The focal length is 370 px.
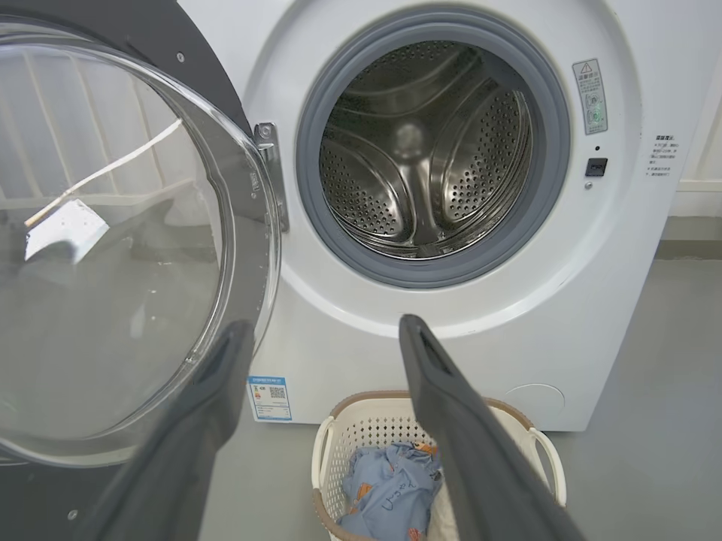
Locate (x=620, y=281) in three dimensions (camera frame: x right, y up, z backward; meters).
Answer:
(0.334, -0.014, -0.496)

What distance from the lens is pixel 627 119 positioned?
415mm

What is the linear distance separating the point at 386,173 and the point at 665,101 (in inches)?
17.58

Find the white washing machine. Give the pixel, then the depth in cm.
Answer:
(532, 315), 52.7 cm

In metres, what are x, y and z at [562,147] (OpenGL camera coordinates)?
(0.231, 0.141, -0.436)

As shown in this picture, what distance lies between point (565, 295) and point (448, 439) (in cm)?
49.9

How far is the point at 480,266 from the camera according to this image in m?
0.51

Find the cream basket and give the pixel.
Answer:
[544,459]

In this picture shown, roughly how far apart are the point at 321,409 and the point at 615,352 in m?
0.45

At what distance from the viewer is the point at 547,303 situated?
51.7 cm

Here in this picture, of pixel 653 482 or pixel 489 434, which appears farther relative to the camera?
pixel 653 482

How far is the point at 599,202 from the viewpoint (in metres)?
0.46

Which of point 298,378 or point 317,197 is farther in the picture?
point 298,378

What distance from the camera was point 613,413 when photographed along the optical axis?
2.286 ft

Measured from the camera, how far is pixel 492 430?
0.245 ft

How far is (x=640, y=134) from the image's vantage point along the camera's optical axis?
1.348 feet

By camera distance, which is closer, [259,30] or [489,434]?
[489,434]

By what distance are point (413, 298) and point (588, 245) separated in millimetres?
232

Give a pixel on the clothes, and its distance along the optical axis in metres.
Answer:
(389, 488), 0.491 metres

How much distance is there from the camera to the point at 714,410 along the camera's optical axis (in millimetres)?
698
